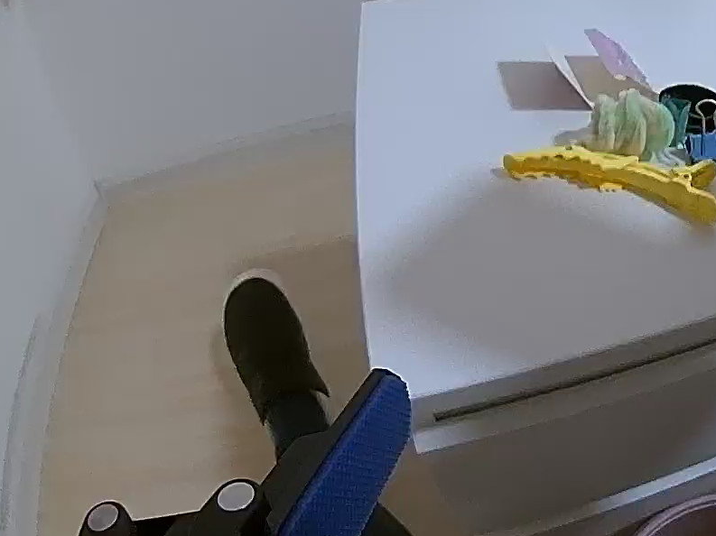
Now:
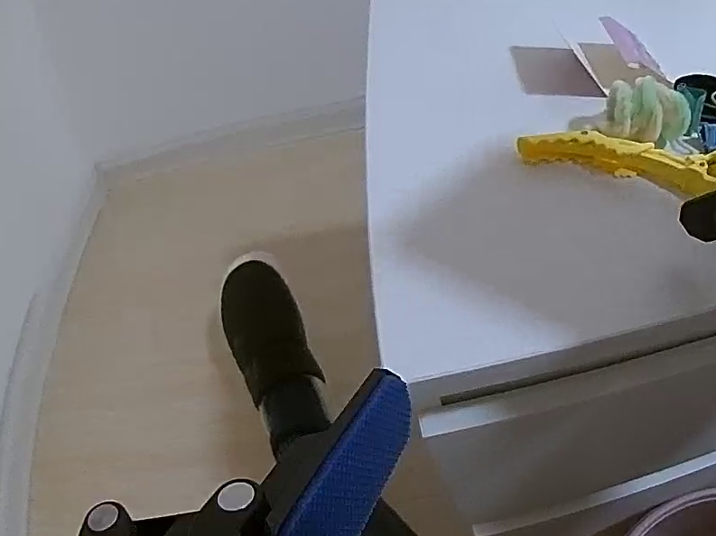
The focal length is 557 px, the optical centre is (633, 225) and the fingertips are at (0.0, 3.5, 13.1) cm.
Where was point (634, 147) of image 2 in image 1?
[618, 161]
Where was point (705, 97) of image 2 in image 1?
[690, 107]
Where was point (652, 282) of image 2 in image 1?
[635, 296]
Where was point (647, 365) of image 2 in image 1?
[636, 377]
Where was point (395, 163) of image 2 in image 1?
[386, 185]
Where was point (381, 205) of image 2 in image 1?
[373, 232]
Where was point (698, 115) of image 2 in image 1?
[683, 126]
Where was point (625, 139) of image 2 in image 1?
[609, 153]
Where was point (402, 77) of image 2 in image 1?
[391, 96]
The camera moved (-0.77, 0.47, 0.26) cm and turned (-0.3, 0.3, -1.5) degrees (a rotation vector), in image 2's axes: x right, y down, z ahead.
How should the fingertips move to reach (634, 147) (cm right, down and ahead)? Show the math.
In image 1: (618, 161)
Lens distortion: small
With the camera's turn undone = (618, 161) rotated by (0.3, -0.3, 1.5) degrees = (617, 158)
Shift in x = 617 - 634 = -17 px
Pixels from centre = 617 - 633 = -16 px
Depth = (focal length * move right - pixels from centre * move ahead) / shift = (557 * (-0.77) - (-16) * 0.26) / (-17) = (-428.89 - (-4.16)) / (-17) = -424.73 / (-17) = 25.0 cm
Right of the camera = (x - centre x) * depth / focal length = (634 - 633) * 25.0 / 557 = 0.0 cm
Down from the camera = (y - centre y) * depth / focal length = (147 - 225) * 25.0 / 557 = -3.5 cm
Offset = (right, down, depth) - fingertips = (0.0, -3.5, 25.0) - (0.0, 3.5, 13.1) = (0.0, -7.0, 11.9) cm
Between the fingers? no
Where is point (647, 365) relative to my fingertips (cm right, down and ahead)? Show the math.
In image 1: (636, 377)
Lens distortion: small
With the camera's turn undone = (636, 377) rotated by (0.3, -0.3, 1.5) degrees = (629, 374)
Shift in x = 629 - 647 = -18 px
Pixels from centre = 629 - 633 = -4 px
Depth = (focal length * move right - pixels from centre * move ahead) / shift = (557 * (-0.77) - (-4) * 0.26) / (-18) = (-428.89 - (-1.04)) / (-18) = -427.85 / (-18) = 23.8 cm
Right of the camera = (x - centre x) * depth / focal length = (647 - 633) * 23.8 / 557 = 0.6 cm
Down from the camera = (y - centre y) * depth / focal length = (365 - 225) * 23.8 / 557 = 6.0 cm
Offset = (right, down, depth) - fingertips = (0.6, 6.0, 23.8) - (0.0, 3.5, 13.1) = (0.6, 2.5, 10.7) cm
Between the fingers? no
